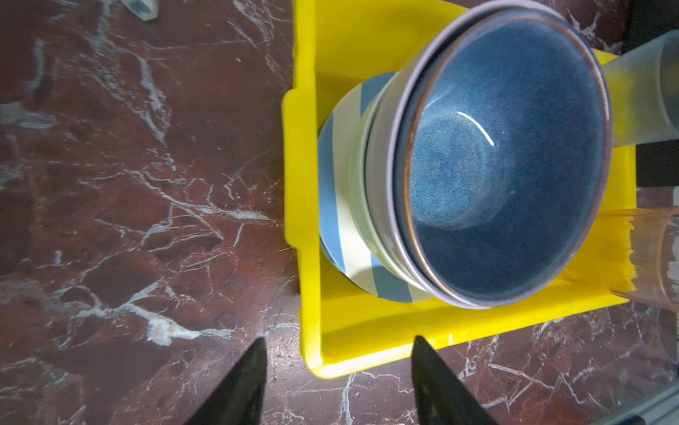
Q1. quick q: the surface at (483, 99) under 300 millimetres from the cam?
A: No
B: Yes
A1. B

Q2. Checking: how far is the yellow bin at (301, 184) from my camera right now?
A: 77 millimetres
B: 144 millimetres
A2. B

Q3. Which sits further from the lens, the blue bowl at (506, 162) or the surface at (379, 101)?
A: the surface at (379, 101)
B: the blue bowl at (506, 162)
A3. B

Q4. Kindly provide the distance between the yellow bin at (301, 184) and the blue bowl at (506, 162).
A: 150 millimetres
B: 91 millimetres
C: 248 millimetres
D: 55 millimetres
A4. A

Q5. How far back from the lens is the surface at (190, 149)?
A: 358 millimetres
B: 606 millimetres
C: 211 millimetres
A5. C

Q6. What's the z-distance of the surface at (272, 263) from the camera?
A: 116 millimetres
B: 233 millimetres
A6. B

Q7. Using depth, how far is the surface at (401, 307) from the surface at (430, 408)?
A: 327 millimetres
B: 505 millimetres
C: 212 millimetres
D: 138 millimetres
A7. D

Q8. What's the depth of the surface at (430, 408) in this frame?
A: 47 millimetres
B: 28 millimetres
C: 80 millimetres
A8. C

